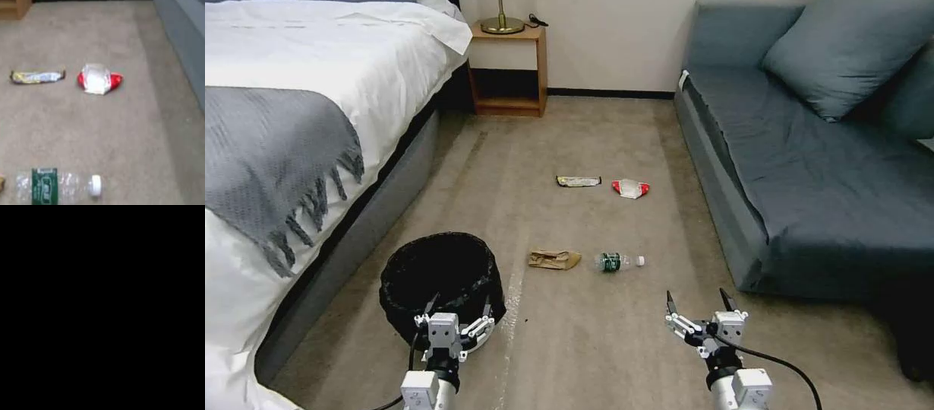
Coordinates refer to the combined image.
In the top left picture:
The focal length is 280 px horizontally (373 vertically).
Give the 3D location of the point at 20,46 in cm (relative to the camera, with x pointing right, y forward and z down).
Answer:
(-37.5, 123.3, -19.1)

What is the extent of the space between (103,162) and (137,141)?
4.51 inches

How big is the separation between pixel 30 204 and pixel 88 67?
0.461 meters

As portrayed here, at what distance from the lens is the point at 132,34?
1.336 m

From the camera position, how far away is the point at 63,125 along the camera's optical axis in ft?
2.614

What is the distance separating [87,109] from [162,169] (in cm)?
28.3

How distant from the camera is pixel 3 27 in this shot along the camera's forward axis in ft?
4.762

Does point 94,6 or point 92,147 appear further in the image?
point 94,6

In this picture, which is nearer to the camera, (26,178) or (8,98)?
(26,178)

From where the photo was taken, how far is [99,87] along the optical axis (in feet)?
3.064

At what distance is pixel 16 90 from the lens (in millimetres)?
943

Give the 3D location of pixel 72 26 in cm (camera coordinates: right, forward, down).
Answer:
(-15.9, 143.3, -30.1)

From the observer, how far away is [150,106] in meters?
0.872

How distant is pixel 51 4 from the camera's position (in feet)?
5.767

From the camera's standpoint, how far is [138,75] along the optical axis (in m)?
1.023

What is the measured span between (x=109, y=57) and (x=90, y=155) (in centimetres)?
49.9

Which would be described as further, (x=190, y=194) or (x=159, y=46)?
(x=159, y=46)
